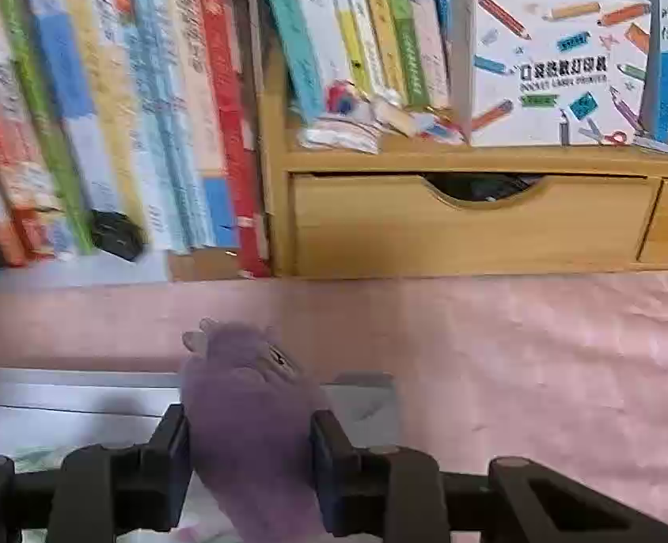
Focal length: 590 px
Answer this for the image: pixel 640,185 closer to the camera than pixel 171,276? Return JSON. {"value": true}
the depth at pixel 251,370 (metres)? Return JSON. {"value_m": 0.137}
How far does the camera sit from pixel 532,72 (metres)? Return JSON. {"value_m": 0.311}
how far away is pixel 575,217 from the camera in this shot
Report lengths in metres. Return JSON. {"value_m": 0.353}
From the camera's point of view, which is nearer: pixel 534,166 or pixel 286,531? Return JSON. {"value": "pixel 286,531"}
